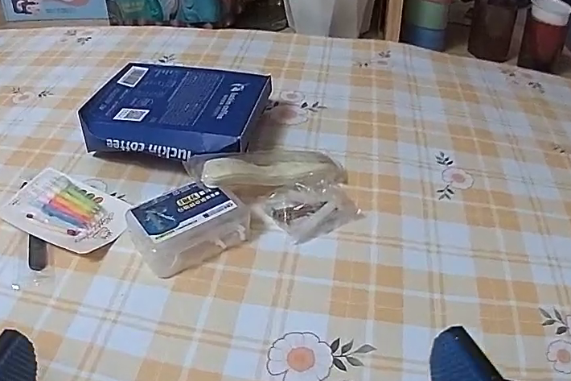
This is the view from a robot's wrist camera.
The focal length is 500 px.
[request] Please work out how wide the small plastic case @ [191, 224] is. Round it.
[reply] Roughly 2 in.
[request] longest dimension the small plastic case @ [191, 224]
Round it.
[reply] Roughly 3 in.
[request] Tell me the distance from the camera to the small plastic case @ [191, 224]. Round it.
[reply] Roughly 13 in.
